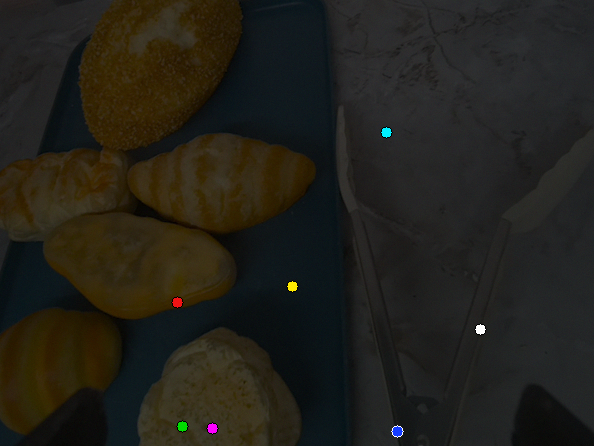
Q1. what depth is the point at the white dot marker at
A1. 8.8 in

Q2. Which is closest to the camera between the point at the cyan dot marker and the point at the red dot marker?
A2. The point at the red dot marker

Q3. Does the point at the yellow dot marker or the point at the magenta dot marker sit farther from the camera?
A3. The point at the yellow dot marker

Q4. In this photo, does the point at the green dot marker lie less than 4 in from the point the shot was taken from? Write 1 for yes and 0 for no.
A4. 0

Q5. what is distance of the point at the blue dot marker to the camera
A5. 8.3 in

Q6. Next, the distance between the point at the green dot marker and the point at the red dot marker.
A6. 2.7 in

